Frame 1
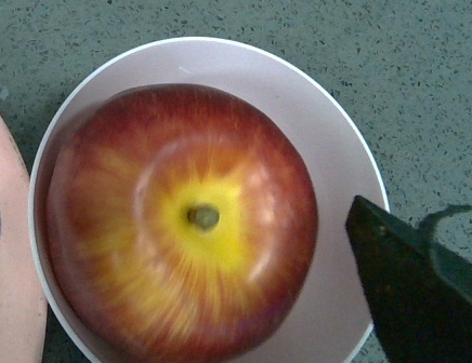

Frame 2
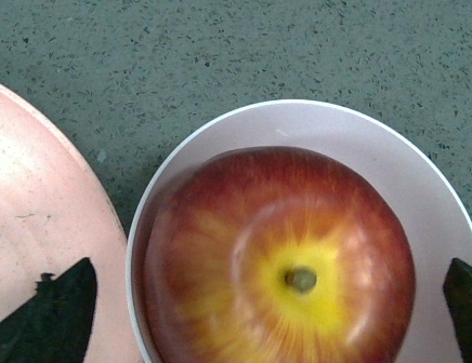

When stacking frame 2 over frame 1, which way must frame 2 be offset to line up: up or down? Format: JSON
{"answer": "up"}
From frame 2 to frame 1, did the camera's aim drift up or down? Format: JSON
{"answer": "down"}
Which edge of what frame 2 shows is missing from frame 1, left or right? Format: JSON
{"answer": "left"}
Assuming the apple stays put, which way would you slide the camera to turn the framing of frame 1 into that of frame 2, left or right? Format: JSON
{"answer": "left"}
